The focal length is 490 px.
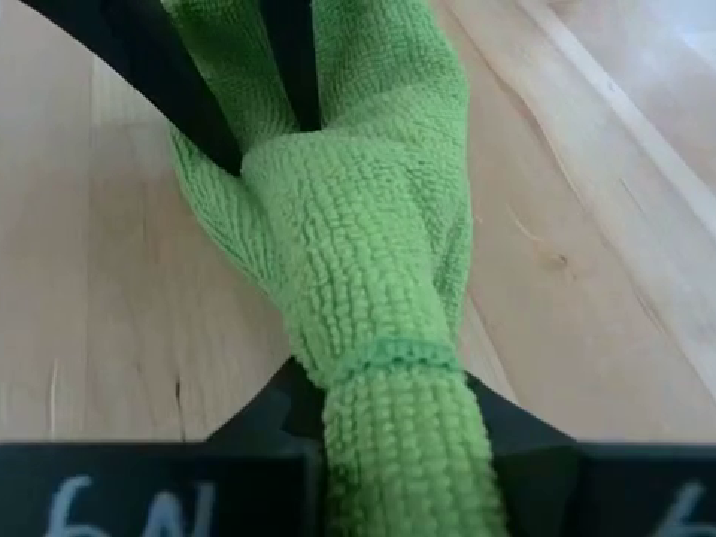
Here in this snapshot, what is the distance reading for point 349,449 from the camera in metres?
0.064

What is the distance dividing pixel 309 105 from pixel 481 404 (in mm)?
91

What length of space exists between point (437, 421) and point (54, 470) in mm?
47

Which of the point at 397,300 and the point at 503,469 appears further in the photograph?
the point at 397,300

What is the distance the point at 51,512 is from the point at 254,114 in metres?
0.117

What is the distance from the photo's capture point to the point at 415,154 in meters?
0.115

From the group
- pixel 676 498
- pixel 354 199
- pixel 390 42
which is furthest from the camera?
pixel 390 42

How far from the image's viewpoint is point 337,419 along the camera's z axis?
0.067 metres

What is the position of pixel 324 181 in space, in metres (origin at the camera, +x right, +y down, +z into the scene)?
(-0.007, -0.018, 0.100)

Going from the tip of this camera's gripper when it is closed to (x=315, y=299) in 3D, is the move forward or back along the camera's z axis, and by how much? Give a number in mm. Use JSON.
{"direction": "back", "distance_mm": 26}

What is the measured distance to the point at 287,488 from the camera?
38 mm

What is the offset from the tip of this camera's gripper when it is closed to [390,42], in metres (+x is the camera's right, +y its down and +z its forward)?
(0.008, -0.082, 0.027)

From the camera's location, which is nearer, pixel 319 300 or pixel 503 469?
pixel 503 469

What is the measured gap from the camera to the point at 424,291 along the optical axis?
0.086 m

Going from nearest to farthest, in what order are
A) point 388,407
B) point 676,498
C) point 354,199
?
point 676,498 → point 388,407 → point 354,199

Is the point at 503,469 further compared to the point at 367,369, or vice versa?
the point at 367,369

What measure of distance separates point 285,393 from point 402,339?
2.0 cm

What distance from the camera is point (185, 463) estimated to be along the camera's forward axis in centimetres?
3.4

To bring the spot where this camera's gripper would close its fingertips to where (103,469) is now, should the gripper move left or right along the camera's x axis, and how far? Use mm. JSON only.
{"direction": "left", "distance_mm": 19}

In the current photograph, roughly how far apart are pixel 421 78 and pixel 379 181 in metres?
0.049

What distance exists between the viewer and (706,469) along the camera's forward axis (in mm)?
37

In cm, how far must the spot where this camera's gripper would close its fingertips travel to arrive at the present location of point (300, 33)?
8.0

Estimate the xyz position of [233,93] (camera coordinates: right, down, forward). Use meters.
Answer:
(-0.036, -0.051, 0.137)

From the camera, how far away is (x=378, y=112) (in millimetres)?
127

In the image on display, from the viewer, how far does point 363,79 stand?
137 mm

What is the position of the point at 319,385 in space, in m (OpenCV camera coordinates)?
(-0.006, 0.018, 0.075)
